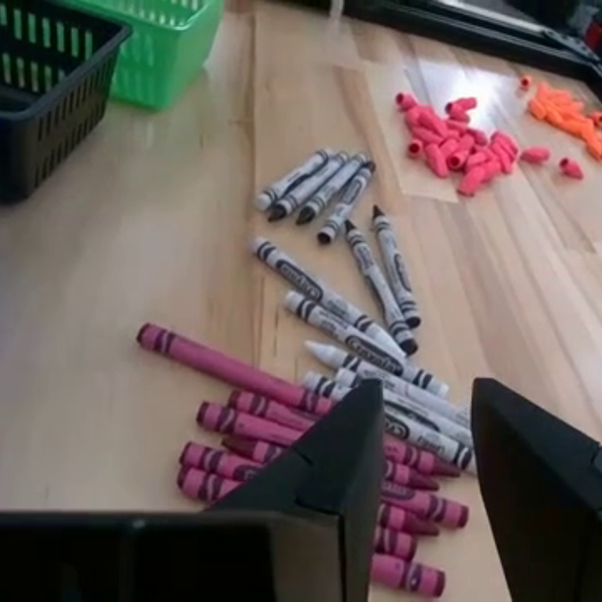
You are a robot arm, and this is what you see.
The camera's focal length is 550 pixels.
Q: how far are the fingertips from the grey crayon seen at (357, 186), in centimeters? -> Approximately 23 centimeters.
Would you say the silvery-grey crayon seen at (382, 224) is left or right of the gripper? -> Left for the silvery-grey crayon seen at (382, 224).
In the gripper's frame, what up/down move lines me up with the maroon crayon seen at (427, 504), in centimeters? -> Move 8 centimeters down.
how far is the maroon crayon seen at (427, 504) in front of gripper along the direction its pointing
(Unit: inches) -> It's 2 inches.
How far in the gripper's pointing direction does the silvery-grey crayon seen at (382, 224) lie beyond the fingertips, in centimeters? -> Roughly 20 centimeters ahead of the tips.
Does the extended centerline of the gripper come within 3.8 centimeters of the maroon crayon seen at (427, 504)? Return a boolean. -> False
